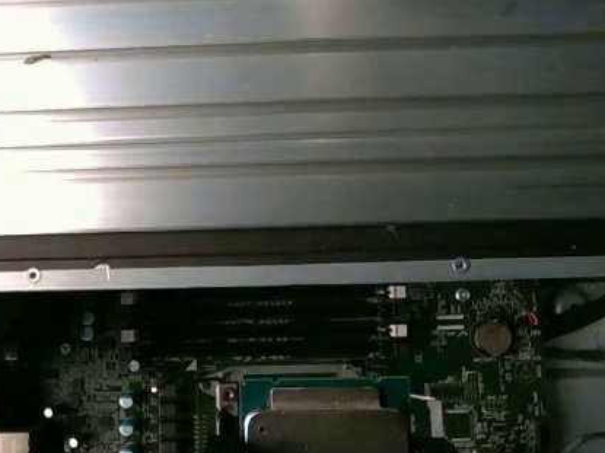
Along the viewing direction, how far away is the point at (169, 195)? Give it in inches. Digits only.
14.3

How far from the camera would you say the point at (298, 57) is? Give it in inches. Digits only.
14.6

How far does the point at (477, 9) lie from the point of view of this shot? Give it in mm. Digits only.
374

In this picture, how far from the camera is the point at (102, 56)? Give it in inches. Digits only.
14.6

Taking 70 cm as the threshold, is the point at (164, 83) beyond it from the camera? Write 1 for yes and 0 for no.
0

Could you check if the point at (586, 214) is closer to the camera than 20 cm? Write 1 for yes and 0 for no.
0

